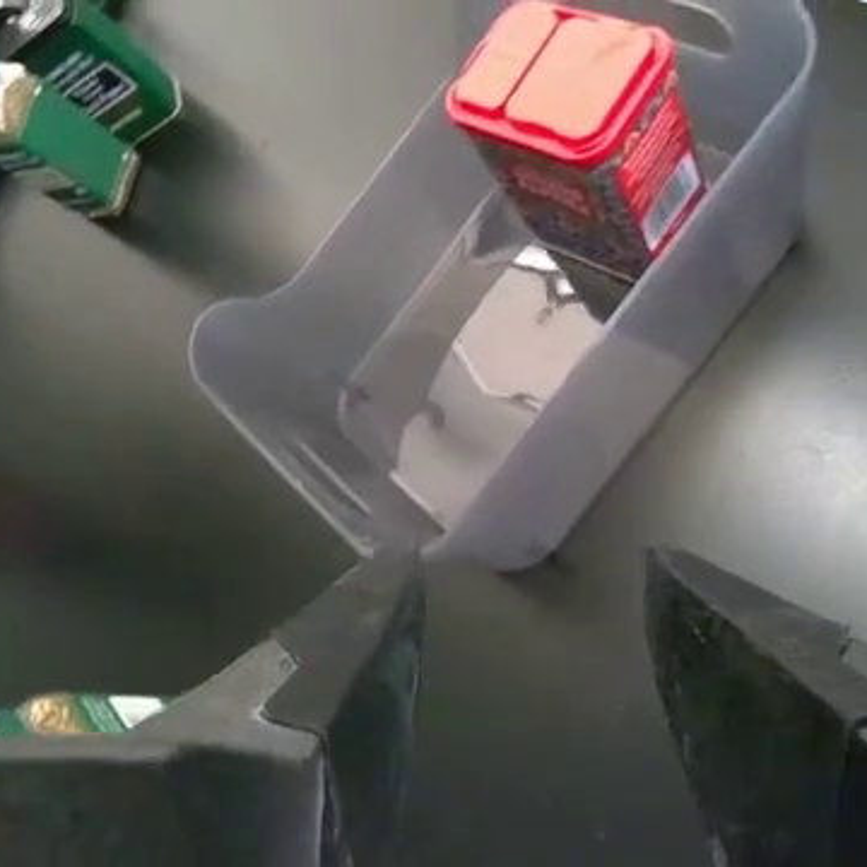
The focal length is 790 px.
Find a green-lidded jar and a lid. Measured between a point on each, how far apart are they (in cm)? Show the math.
Green-lidded jar: pixel (20, 124), depth ≈ 42.1 cm
Lid: pixel (564, 68), depth ≈ 23.3 cm
Offset across the image ≈ 27.6 cm
Depth offset = 42.1 - 23.3 = 18.8 cm
Straight-line distance = √(offset across the image² + depth offset²) = √(27.6² + 18.8²) = 33.4 cm
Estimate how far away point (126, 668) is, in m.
0.38
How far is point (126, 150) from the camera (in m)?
0.48
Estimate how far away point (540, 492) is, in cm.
25.1
